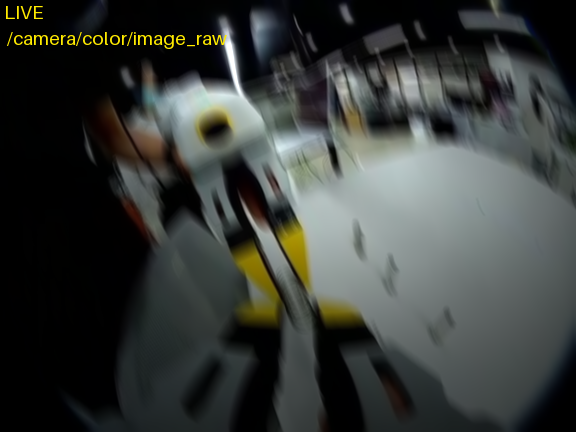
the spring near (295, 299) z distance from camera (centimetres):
12.1
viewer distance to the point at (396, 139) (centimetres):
346.5
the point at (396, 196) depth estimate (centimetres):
46.6
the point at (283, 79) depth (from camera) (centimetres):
511.3
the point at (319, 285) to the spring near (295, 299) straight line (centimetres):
20.3
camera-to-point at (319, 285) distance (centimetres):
31.1
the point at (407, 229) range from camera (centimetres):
35.5
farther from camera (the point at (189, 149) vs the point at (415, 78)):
point at (415, 78)
